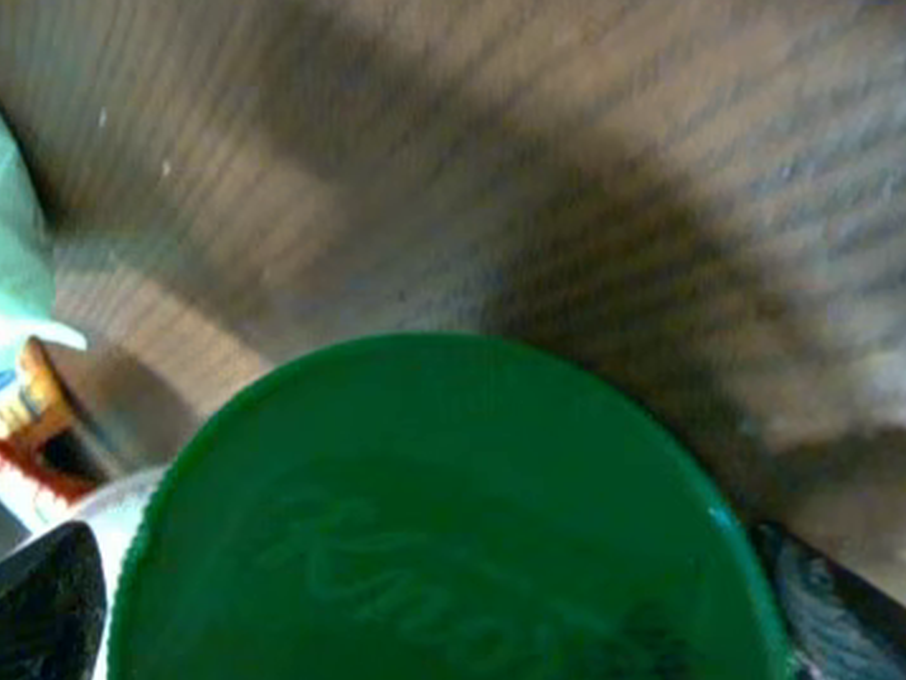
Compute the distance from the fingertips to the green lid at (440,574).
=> 2 cm
